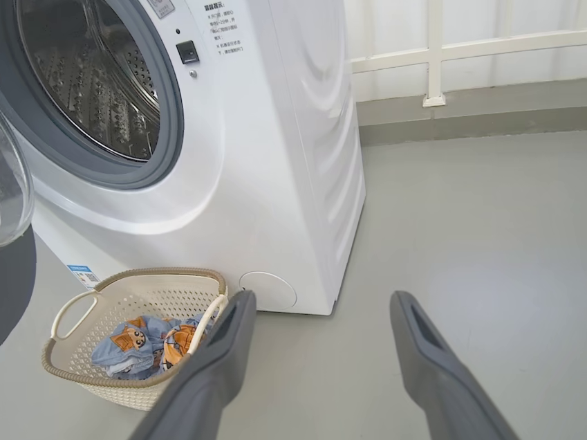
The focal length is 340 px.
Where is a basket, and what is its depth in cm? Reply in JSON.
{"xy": [175, 293], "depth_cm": 63.1}
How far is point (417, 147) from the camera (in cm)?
107.3
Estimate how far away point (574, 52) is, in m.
1.031
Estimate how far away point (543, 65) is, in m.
1.080
